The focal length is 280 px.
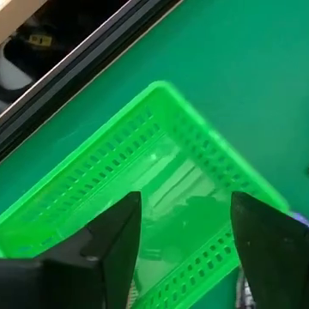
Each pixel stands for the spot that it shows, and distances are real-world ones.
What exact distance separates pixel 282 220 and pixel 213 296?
0.14 metres

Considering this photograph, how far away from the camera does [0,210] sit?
9.32 inches

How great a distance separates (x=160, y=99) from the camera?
18.4 centimetres

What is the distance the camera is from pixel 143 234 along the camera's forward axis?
212 mm

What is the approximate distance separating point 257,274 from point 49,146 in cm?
20.6

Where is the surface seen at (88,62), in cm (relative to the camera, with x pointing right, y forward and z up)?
(-5.7, 23.5, 7.7)

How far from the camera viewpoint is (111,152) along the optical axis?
192 mm

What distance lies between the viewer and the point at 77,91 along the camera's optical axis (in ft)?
0.81

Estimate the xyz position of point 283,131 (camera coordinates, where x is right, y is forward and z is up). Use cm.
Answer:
(9.8, 21.3, 1.7)

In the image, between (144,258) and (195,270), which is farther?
(144,258)

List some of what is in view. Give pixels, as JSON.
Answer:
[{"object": "bright green plastic mesh basket", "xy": [131, 185]}]

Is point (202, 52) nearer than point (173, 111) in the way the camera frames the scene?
No

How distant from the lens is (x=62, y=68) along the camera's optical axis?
0.778ft

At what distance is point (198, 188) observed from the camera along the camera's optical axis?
0.698ft

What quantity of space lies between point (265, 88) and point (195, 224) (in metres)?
0.12

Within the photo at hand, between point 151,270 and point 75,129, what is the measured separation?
0.13 m

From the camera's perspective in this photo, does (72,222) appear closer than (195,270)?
No

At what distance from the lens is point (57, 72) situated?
237mm
